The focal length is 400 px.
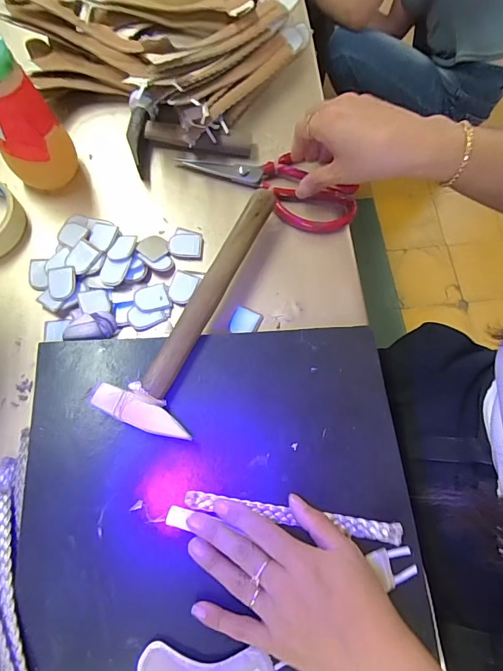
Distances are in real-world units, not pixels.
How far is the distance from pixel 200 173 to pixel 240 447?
11.63 inches

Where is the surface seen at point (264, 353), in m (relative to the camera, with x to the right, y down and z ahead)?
(0.011, 0.017, 0.351)

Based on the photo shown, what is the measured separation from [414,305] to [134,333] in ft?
3.318

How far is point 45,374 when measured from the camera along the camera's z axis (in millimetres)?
344

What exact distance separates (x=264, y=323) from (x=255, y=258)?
0.076 metres

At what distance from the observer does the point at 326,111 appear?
359mm

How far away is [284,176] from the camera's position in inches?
17.52

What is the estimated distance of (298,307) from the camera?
1.294 feet

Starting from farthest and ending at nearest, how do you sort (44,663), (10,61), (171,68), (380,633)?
(171,68)
(10,61)
(44,663)
(380,633)

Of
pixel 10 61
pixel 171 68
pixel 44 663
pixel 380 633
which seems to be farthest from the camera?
pixel 171 68

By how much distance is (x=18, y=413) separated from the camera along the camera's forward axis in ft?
1.159

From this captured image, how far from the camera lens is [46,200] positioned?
0.430m

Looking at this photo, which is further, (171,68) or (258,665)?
(171,68)

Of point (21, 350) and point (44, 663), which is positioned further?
point (21, 350)

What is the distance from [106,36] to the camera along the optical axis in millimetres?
459

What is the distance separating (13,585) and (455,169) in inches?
18.45

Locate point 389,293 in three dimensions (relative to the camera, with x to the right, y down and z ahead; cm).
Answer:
(41.2, -12.3, 118.9)

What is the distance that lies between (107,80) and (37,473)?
1.362 feet

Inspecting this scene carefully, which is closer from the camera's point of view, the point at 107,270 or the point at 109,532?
the point at 109,532

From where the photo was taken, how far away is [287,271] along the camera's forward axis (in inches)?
16.16

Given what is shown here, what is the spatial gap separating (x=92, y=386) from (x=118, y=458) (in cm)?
6.4

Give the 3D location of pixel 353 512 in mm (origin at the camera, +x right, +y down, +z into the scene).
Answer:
(81, 140, 305)

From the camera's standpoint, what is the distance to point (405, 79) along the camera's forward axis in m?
1.071
